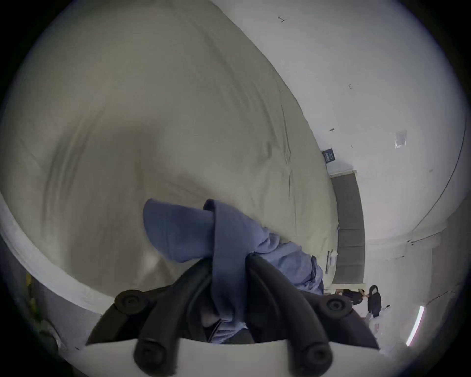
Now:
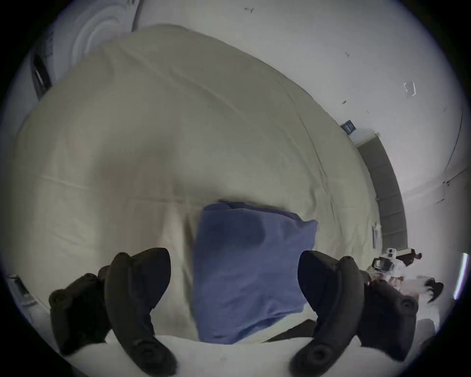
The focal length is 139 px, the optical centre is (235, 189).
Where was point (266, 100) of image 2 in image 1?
[255, 72]
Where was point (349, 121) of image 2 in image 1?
[330, 150]
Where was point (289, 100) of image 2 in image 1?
[277, 90]
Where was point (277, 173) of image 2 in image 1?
[237, 100]
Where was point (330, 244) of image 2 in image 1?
[281, 213]
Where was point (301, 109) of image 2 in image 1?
[286, 103]
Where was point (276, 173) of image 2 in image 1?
[237, 99]
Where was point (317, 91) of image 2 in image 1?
[310, 109]
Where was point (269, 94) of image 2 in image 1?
[261, 73]
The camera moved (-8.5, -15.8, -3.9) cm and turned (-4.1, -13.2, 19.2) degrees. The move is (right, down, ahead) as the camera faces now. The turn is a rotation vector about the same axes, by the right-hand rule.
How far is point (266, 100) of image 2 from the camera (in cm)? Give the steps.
Match in image 1: (255, 72)
Lens distortion: too large to triangulate
Estimated depth ≈ 35.1 cm
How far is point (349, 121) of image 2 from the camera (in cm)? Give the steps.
Match in image 1: (330, 150)
Lens distortion: too large to triangulate
Estimated depth ≈ 92.5 cm
